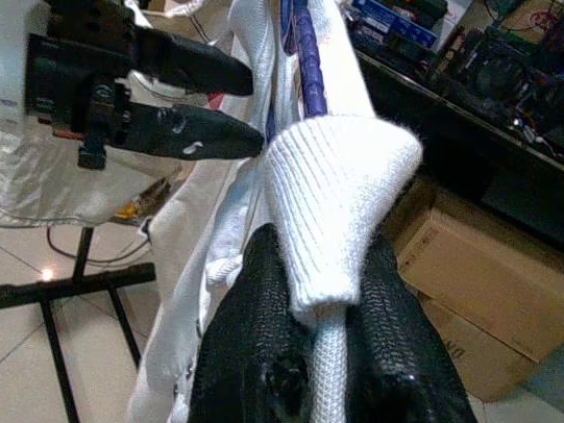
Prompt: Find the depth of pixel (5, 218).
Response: 27.2 in

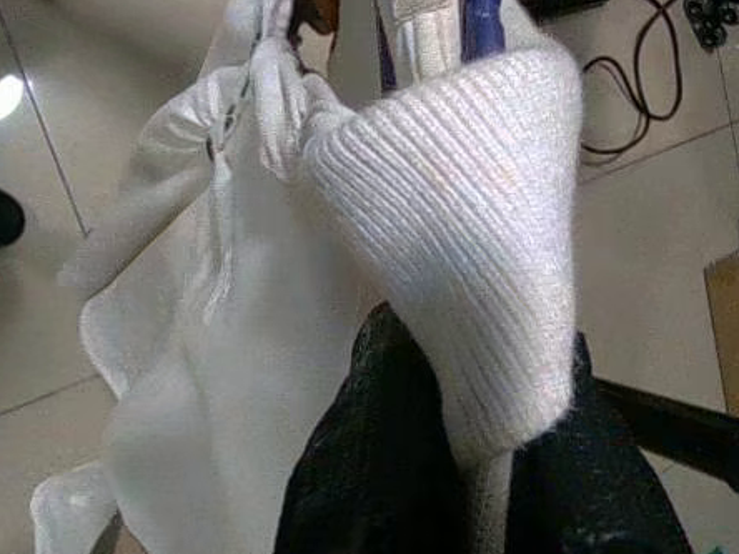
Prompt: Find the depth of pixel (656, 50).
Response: 43.1 in

